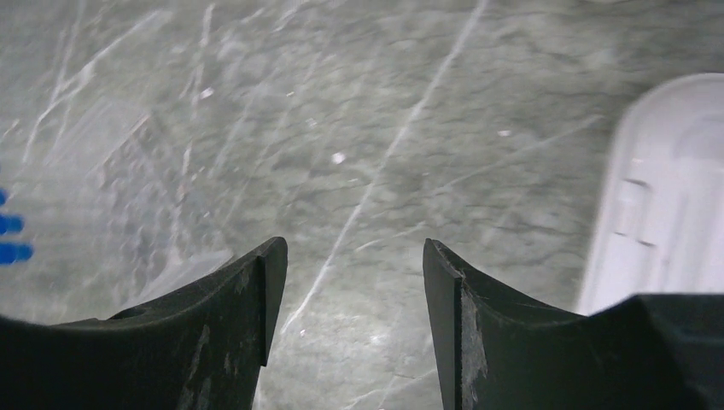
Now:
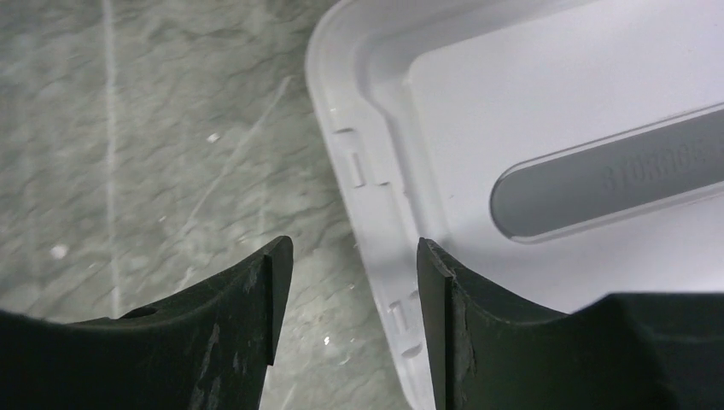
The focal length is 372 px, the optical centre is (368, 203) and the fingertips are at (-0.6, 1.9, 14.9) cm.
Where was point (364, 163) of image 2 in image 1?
[637, 217]
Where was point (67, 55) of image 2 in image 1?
[431, 25]
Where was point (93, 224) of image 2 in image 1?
[373, 151]
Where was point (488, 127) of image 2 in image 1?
out of view
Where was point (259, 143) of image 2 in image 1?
[541, 155]
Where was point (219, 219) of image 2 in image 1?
[470, 198]
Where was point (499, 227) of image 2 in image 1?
out of view
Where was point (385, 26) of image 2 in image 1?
out of view
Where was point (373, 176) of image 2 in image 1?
[640, 231]
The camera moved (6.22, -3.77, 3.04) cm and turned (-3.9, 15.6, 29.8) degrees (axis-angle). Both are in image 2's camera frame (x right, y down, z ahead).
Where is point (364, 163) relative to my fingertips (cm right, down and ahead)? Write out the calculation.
Match in image 1: (637, 217)
Lens distortion: small
Without the rotation = (637, 217) rotated by (3.9, -15.6, -29.8) degrees = (481, 97)
Parallax in x = 481 - 364 = 117 px
Pixels from centre = 481 - 368 = 113 px
Depth = (focal length · move right - pixels from centre · move ahead) / parallax = (372 · 6.22 - 113 · 3.04) / 117 = (2313.84 - 343.52) / 117 = 1970.32 / 117 = 16.8 cm
Right of the camera = (x - centre x) · depth / focal length = (364 - 368) · 16.8 / 372 = -0.2 cm
Down from the camera = (y - centre y) · depth / focal length = (163 - 203) · 16.8 / 372 = -1.8 cm
Offset = (right, down, depth) - fingertips = (-0.2, -1.8, 16.8) - (-0.6, 1.9, 14.9) = (0.4, -3.7, 1.9) cm
If I closed now, would that point be between the fingertips? no
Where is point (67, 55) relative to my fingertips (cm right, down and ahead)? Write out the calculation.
Match in image 1: (431, 25)
Lens distortion: small
Without the rotation = (431, 25) rotated by (3.9, -15.6, -29.8) degrees = (224, 7)
Parallax in x = 224 - 67 = 157 px
Pixels from centre = 224 - 368 = -144 px
Depth = (focal length · move right - pixels from centre · move ahead) / parallax = (372 · 6.22 - (-144) · 3.04) / 157 = (2313.84 - (-437.76)) / 157 = 2751.6 / 157 = 17.5 cm
Right of the camera ≈ -14.4 cm
Down from the camera ≈ -7.1 cm
Offset = (right, down, depth) - fingertips = (-14.4, -7.1, 17.5) - (-0.6, 1.9, 14.9) = (-13.8, -9.0, 2.6) cm
If I closed now, would that point be between the fingertips? no
